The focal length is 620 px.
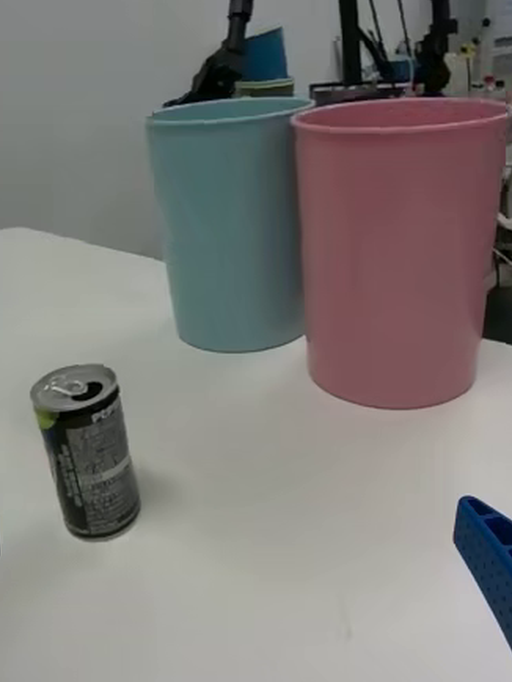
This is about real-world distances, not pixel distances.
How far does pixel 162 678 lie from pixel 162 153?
0.416 meters

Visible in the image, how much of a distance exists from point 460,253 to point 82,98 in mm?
1559

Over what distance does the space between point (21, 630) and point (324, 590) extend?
17.1 centimetres

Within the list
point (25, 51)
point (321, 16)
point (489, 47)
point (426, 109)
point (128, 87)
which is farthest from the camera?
point (489, 47)

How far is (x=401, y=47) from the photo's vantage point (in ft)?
9.342

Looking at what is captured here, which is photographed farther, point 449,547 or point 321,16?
point 321,16

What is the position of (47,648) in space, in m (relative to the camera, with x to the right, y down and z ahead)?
(-0.112, 0.166, 0.322)

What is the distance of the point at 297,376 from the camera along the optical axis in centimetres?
56.9

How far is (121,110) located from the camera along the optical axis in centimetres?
184.2

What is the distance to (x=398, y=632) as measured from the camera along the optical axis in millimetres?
324

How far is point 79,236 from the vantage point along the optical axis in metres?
1.825

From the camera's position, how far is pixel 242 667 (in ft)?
1.014

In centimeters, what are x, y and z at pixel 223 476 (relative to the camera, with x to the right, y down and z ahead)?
(-2.4, 9.8, 44.5)

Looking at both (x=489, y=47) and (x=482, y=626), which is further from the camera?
(x=489, y=47)

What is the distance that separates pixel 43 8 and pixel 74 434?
159.9 centimetres

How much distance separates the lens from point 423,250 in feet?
1.457

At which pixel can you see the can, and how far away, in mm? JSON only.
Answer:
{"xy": [87, 451], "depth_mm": 362}

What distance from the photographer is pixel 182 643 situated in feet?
1.058
